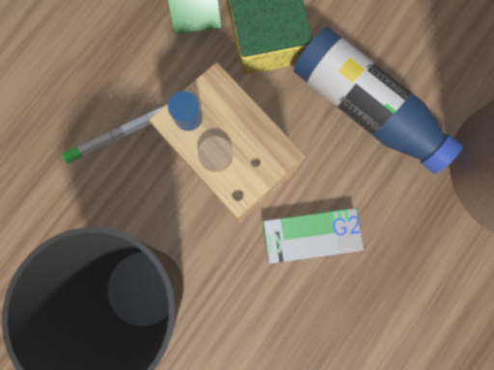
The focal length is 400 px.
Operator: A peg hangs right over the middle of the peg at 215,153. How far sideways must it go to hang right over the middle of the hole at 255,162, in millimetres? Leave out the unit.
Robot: 26
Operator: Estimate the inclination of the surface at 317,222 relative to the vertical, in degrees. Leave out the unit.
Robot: 90
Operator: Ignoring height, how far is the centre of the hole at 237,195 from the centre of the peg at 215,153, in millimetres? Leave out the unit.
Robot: 30
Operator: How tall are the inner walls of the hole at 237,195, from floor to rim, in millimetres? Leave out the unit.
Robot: 13
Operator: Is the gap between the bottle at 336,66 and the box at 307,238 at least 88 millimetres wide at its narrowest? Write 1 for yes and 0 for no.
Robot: 0
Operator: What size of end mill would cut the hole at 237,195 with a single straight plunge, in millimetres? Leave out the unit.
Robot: 8
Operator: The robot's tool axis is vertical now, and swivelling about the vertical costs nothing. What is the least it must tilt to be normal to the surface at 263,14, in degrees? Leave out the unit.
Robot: 0
